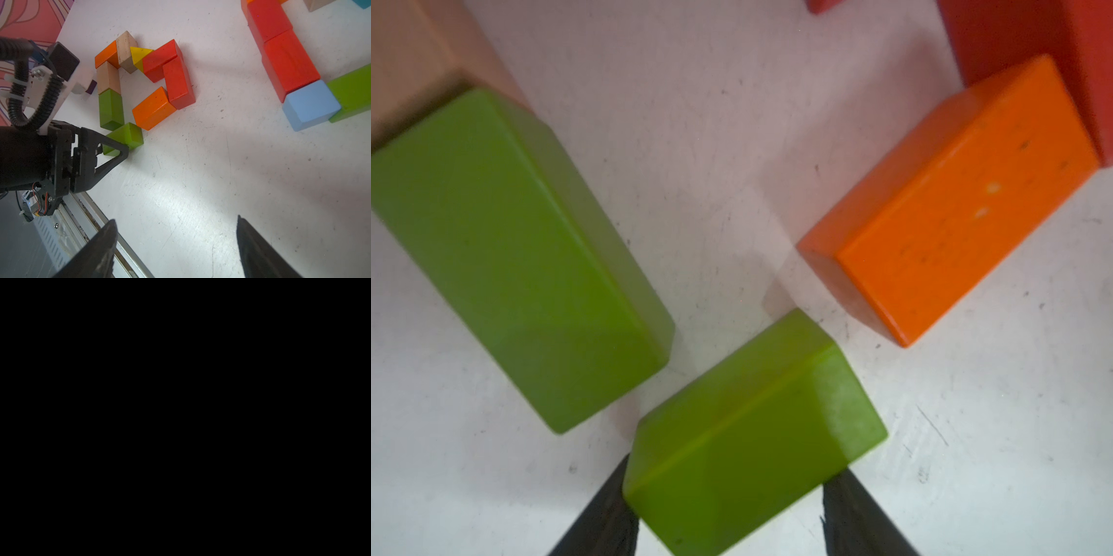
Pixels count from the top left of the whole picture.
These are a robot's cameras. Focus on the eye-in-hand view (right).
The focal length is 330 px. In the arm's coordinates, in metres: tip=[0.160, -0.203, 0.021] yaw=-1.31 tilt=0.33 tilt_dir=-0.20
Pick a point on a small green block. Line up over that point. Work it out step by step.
Small green block: pixel (754, 440)
Where the gripper would land: (727, 472)
Error right in the image: about 0.004 m
Error up in the image: about 0.020 m
Image right, in the arm's axes = (cos(yaw), sin(yaw)) = (cos(-1.31), sin(-1.31)) = (0.258, -0.966)
Image up, in the arm's axes = (-sin(yaw), cos(yaw)) = (0.966, 0.258)
Move = error right * image right + error up * image up = 0.004 * (0.258, -0.966) + 0.020 * (0.966, 0.258) = (0.020, 0.001) m
Target = tip + move = (0.160, -0.203) + (0.020, 0.001) = (0.180, -0.202) m
Length of the move = sqrt(0.020^2 + 0.001^2) = 0.02002 m
Already lined up (within 0.02 m)? 0.02002 >= 0.02, so no
